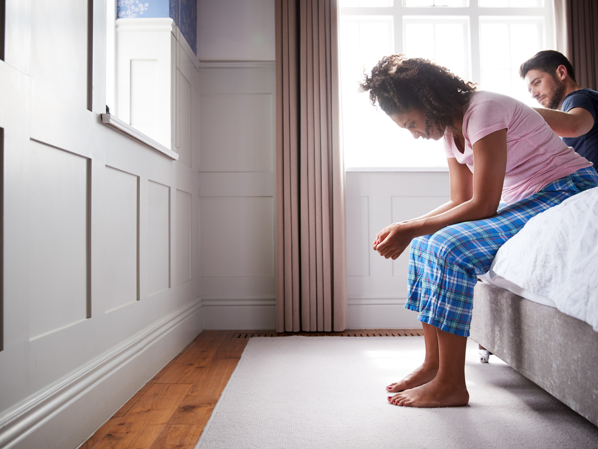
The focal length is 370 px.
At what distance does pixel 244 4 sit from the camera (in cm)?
234

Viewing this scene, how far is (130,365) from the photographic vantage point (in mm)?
1290

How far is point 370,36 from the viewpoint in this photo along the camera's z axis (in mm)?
2499

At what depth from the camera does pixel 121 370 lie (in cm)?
123

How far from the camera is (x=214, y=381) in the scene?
4.59 ft

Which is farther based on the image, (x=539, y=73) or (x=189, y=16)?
(x=189, y=16)

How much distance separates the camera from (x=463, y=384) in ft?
3.61

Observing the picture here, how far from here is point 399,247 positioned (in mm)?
1141

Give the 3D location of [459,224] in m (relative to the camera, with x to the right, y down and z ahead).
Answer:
(0.48, 0.00, 1.11)

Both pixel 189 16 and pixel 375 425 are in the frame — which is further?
pixel 189 16

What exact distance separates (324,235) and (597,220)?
4.91 feet

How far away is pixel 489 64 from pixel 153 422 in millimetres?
2794

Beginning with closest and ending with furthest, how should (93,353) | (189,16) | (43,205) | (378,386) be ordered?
(43,205) < (93,353) < (378,386) < (189,16)

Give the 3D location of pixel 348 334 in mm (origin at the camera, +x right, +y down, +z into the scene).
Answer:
(282, 631, 2114)

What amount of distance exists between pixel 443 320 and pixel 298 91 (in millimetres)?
1673

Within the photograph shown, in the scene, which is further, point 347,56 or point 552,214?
point 347,56

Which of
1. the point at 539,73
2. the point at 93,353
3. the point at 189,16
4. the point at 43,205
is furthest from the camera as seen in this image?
the point at 189,16

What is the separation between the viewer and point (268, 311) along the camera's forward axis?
229 centimetres

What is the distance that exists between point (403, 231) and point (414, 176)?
4.35 ft

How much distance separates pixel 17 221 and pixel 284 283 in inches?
60.4

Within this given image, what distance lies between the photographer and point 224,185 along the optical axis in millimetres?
2321

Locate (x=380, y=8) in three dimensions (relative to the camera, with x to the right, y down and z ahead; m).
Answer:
(0.54, -1.42, 2.43)

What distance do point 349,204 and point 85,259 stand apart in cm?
158
